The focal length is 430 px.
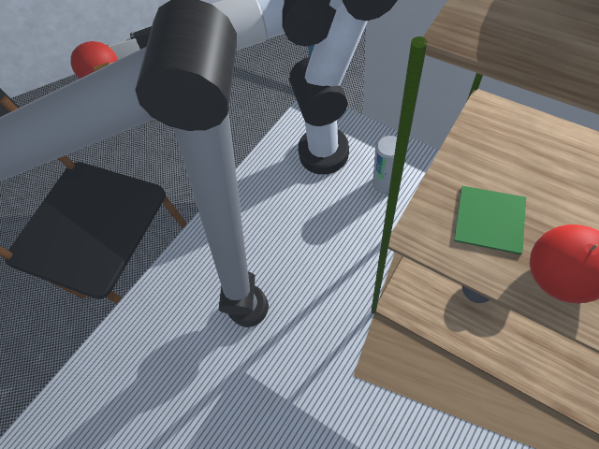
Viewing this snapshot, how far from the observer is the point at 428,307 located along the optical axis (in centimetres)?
77.7

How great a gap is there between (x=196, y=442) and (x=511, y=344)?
0.56 m

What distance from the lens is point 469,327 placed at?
0.75 metres

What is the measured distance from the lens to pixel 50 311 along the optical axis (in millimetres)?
1894

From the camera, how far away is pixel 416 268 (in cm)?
81.2

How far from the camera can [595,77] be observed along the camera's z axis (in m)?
0.23

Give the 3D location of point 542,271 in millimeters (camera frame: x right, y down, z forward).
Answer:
(251, 49, 435)

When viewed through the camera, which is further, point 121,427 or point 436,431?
point 121,427

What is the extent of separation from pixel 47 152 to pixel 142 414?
0.58 metres

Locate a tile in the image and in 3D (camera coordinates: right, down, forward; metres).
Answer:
(490,220), at (0.233, -0.005, 0.514)

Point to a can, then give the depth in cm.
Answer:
(384, 163), 80.3 cm

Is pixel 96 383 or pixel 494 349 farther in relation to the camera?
pixel 96 383

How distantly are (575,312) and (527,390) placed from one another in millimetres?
307

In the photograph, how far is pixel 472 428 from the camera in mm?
691

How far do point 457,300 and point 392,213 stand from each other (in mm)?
417

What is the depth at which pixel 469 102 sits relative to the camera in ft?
1.98

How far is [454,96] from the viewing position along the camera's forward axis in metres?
1.19

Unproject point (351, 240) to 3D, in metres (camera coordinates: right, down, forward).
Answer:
(0.106, 0.033, 0.863)
